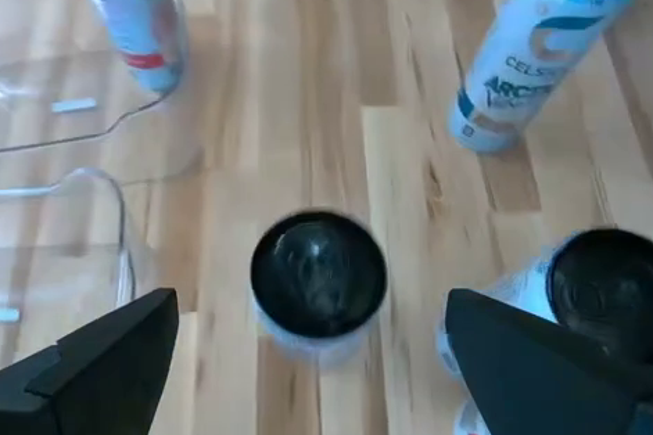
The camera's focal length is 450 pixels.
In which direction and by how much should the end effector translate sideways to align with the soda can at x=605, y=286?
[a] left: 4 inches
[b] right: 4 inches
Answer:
b
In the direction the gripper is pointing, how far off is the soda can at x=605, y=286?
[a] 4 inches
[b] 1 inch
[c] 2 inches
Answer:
c
